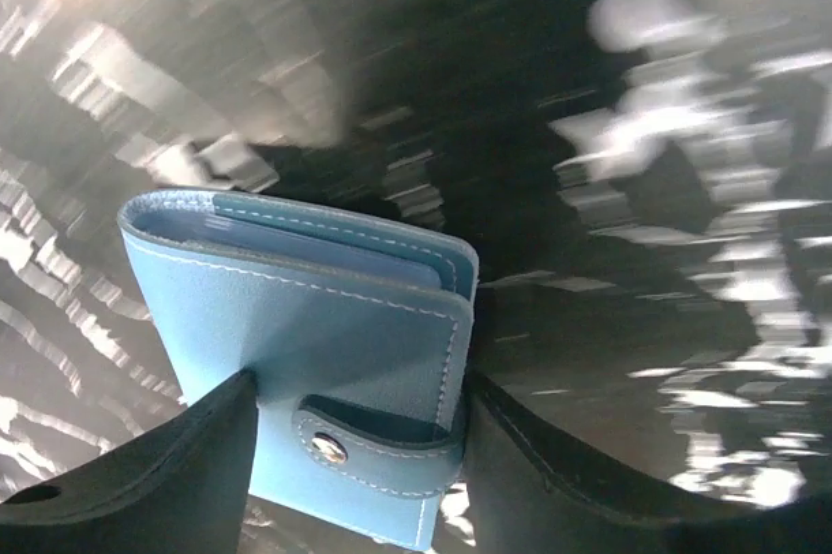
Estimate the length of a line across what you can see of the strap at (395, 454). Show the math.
Actual size: about 3.9 cm
Endpoints: (298, 432), (457, 469)
Apparent size = sqrt((457 - 298)^2 + (469 - 432)^2) = 163 px
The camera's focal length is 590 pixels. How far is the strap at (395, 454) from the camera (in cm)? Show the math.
Distance = focal length * actual size / apparent size = 590 * 3.9 / 163 = 14.1 cm
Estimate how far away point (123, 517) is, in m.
0.067
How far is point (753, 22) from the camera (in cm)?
8.4
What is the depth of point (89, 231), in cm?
14.6
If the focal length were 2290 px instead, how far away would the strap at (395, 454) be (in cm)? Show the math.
Distance = focal length * actual size / apparent size = 2290 * 3.9 / 163 = 54.8 cm
